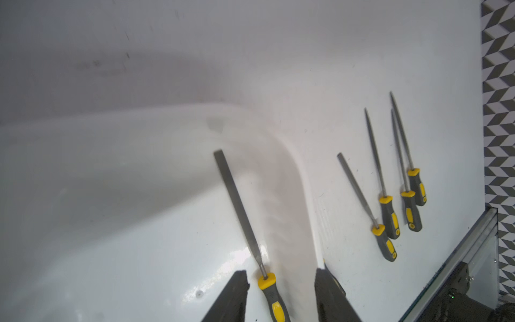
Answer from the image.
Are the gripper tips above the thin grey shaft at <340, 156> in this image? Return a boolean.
False.
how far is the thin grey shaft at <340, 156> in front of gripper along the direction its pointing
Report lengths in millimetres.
145 mm.
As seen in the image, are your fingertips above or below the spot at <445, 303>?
Above.
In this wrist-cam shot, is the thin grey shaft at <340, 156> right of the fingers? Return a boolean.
True
